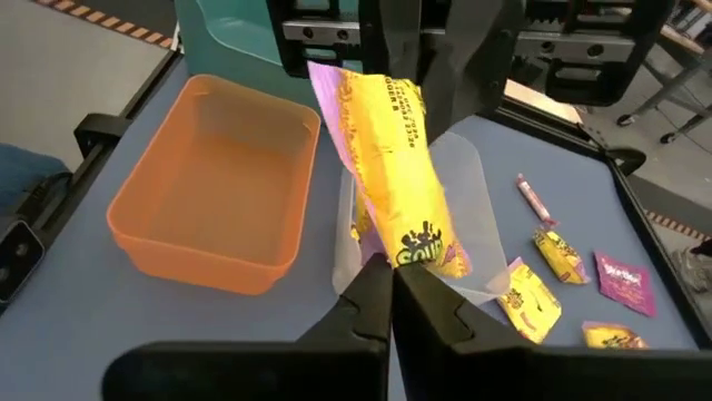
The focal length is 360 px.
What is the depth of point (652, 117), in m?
3.597
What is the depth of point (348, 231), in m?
0.309
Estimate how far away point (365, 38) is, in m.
0.169
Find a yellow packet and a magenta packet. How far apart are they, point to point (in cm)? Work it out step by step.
Yellow packet: at (562, 256), depth: about 43.8 cm
Magenta packet: at (626, 287), depth: about 47.8 cm
Gap in the image plane: about 12.0 cm
Depth gap = 47.8 - 43.8 = 4.0 cm
Straight-line distance = sqrt(gap in the image plane^2 + depth gap^2) = sqrt(12.0^2 + 4.0^2) = 12.6 cm
